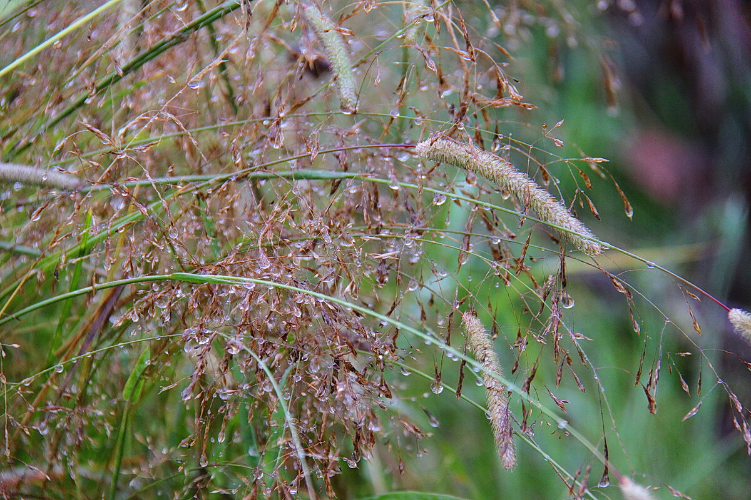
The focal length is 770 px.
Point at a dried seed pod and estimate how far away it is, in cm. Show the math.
Pixel: (510, 185)
Edges: (432, 135), (601, 245)
Span in pixels = √((601 - 432)² + (245 - 135)²) = 202 px
Real span ≈ 6.0 cm
Distance from the camera = focal length × real span / span in pixels = 770 × 6.0 / 202 = 22.9 cm
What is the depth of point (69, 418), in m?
0.265
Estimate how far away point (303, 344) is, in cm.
25.3
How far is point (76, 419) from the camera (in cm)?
26.3
